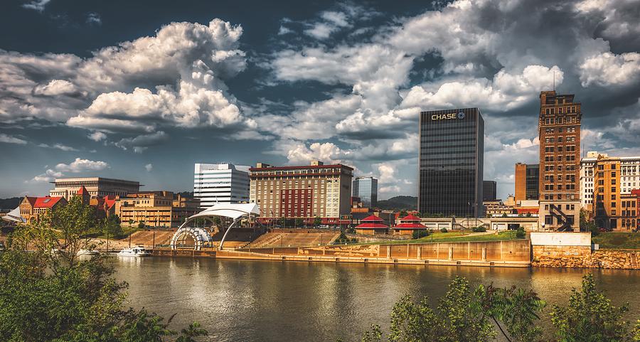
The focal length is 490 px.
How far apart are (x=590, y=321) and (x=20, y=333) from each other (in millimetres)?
31647

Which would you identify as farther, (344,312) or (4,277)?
(344,312)

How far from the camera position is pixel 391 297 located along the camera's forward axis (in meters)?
74.6

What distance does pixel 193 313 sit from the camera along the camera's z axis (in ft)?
208

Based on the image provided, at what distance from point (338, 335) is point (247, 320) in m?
13.0

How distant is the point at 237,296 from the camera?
76.8m

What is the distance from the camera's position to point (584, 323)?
26.1 meters

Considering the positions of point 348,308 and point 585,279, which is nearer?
point 585,279

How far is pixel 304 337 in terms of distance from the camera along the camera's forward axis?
52.2 metres

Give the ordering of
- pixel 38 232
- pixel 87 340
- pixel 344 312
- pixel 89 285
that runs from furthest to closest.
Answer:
pixel 344 312
pixel 38 232
pixel 89 285
pixel 87 340

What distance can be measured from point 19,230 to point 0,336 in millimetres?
25339

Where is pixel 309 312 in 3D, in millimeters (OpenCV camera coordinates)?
(-1366, 18746, 64812)

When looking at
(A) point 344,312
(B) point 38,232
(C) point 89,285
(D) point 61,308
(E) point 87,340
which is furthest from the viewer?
(A) point 344,312

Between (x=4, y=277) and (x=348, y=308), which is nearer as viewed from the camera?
(x=4, y=277)

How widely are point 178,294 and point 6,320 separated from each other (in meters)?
51.4

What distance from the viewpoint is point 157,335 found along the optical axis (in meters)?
26.5

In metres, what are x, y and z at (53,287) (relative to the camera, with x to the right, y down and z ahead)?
(-18.17, 7.96, 33.38)

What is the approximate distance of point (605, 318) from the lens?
87.5 feet

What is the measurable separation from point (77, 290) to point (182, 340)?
17.4 m

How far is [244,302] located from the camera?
71125 mm

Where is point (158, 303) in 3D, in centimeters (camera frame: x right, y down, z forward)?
(-2302, 1892, 6962)

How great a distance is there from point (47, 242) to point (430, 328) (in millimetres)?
38723

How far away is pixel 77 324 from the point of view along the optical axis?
2953 cm
